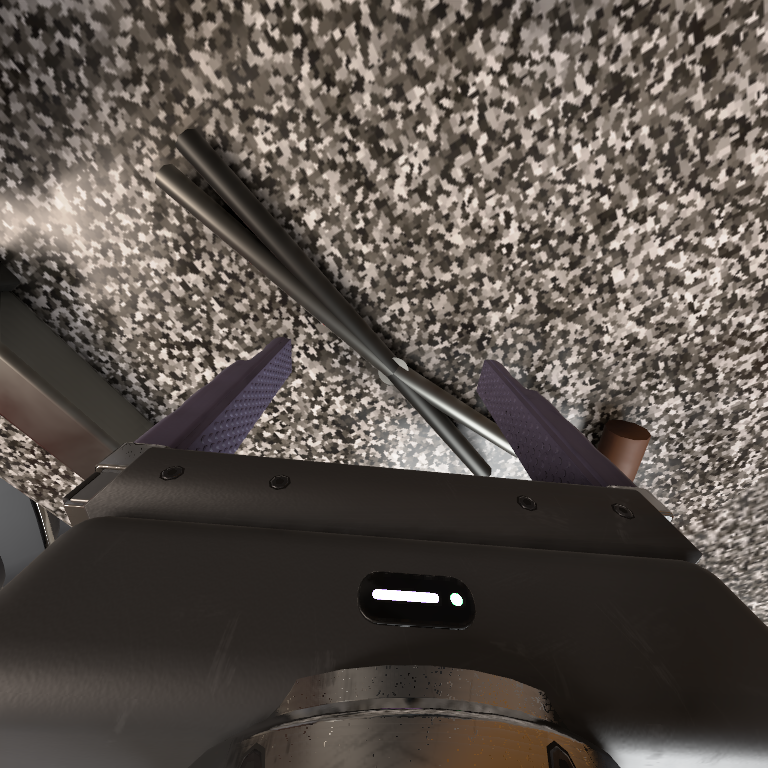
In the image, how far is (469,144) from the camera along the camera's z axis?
0.587 ft

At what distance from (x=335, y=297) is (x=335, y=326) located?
0.019 metres

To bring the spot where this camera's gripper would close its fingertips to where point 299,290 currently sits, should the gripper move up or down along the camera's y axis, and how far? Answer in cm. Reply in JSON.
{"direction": "up", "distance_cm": 4.8}

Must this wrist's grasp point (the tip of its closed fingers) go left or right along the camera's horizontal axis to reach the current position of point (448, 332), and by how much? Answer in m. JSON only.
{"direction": "right", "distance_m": 0.046}

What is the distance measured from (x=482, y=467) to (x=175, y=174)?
292mm

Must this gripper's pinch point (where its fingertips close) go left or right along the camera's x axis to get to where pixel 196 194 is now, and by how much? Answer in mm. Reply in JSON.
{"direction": "left", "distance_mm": 111}

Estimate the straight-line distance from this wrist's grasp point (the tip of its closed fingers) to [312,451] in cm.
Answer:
11.8

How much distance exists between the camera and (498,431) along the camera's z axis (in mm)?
246

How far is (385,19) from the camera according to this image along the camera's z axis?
6.18 inches

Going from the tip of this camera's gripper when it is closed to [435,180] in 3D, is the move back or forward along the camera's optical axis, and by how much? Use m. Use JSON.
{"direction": "back", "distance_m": 0.021}

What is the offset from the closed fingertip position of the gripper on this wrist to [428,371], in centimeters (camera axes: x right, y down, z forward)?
(3.3, 0.3, 3.2)

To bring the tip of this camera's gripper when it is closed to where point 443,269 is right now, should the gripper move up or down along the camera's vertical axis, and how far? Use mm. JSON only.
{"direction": "up", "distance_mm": 65}

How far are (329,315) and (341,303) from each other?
1.1 cm

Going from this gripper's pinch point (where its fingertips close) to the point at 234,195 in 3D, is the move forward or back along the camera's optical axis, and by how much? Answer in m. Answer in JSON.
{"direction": "back", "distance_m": 0.032}

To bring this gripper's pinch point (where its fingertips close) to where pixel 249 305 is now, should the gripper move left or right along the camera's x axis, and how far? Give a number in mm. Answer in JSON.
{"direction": "left", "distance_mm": 98}

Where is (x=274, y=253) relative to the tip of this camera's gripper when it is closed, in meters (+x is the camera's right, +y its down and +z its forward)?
(-0.070, -0.068, -0.018)

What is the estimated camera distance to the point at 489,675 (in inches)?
1.53

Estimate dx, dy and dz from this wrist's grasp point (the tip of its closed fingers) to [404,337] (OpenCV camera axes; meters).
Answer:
(0.013, -0.022, 0.020)

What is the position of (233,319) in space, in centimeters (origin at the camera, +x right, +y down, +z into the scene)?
(-11.0, -4.7, 22.3)

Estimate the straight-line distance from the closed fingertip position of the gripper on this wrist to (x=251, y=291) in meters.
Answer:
0.109
